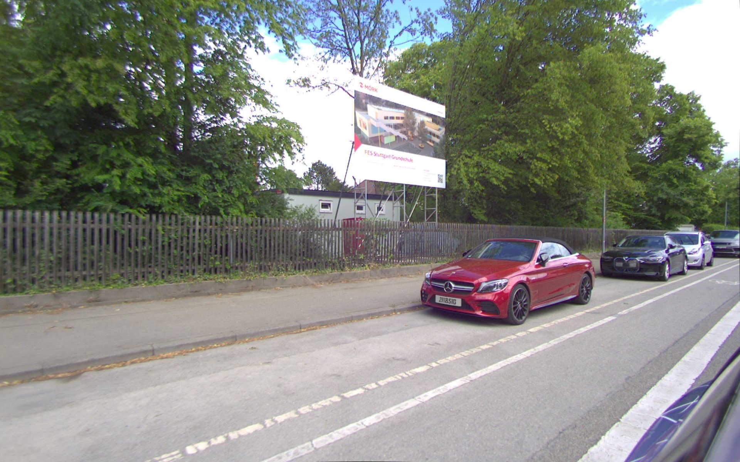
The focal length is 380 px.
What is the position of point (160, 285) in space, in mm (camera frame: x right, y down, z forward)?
(-3714, 1026, 6932)

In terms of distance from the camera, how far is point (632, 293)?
30.2ft

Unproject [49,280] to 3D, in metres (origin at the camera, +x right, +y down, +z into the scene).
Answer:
(-5.04, 0.83, 6.11)

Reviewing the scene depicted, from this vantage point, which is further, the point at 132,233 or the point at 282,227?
the point at 282,227

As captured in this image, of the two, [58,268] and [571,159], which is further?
[571,159]

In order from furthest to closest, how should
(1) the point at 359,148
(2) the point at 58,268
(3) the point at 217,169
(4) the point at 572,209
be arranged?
(4) the point at 572,209, (1) the point at 359,148, (3) the point at 217,169, (2) the point at 58,268

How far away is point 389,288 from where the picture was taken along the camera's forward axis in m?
8.79

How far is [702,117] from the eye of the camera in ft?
96.1

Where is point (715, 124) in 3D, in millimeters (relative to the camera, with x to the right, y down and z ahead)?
(26164, -7294, 28519)

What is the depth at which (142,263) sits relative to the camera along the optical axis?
7.02 meters

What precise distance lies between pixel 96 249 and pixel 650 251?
14970 millimetres

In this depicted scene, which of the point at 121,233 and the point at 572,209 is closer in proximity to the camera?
the point at 121,233

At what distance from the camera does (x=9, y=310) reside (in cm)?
562

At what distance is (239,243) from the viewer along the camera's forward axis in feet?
28.2

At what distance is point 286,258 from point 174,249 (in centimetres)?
238

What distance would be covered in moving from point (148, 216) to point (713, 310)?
10.6 metres

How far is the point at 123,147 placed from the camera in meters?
6.68

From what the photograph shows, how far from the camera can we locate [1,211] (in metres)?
5.82

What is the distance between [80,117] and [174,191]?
251 centimetres

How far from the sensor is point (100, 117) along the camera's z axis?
24.3 feet

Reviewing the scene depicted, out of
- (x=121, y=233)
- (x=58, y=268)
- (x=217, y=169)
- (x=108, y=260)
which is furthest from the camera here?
(x=217, y=169)

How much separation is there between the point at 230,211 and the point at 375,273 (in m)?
4.17

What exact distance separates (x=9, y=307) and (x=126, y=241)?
1.74m
